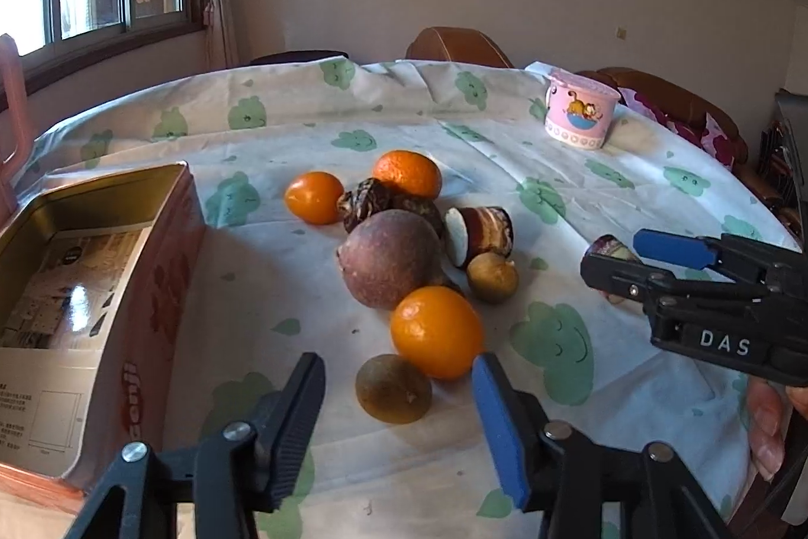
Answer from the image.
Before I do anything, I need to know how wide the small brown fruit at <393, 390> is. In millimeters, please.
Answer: 29 millimeters
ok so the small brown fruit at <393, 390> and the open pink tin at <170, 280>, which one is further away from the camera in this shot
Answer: The open pink tin
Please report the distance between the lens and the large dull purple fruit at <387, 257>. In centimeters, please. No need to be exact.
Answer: 15 centimeters
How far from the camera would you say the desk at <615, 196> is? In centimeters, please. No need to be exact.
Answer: 31 centimeters
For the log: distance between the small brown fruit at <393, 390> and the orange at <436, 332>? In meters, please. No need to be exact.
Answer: 0.03 meters
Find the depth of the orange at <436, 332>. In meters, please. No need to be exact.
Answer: 0.13 meters
